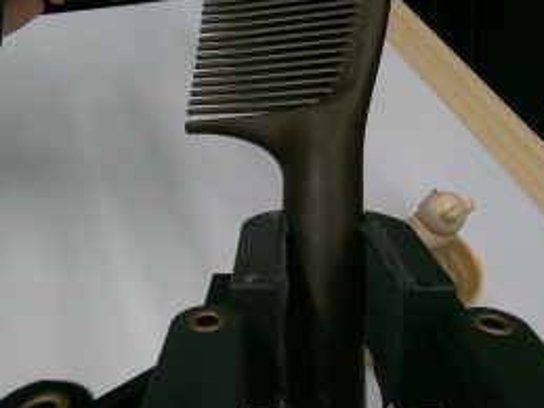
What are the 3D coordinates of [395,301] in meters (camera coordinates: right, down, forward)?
(0.020, 0.015, 0.072)

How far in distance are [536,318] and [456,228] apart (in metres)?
0.14

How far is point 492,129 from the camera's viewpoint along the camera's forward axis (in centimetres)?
47.1

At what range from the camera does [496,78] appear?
1355 millimetres

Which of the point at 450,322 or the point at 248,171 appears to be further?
the point at 248,171

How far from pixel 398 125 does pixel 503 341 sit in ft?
1.30

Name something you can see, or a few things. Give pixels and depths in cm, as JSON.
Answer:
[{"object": "dark brown comb", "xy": [309, 89], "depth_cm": 9.1}]

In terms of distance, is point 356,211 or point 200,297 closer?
point 356,211

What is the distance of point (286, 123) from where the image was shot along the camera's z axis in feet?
0.29

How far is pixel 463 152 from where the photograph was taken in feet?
1.39

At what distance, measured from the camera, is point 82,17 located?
47.7 centimetres

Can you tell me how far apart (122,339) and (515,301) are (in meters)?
0.28

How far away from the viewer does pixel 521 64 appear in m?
1.27

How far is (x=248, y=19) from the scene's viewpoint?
0.324ft

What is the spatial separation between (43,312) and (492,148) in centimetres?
42.1

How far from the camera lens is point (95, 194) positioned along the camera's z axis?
0.35 meters

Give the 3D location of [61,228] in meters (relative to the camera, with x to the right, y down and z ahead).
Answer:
(-0.153, 0.018, 0.333)

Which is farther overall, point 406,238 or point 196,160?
point 196,160
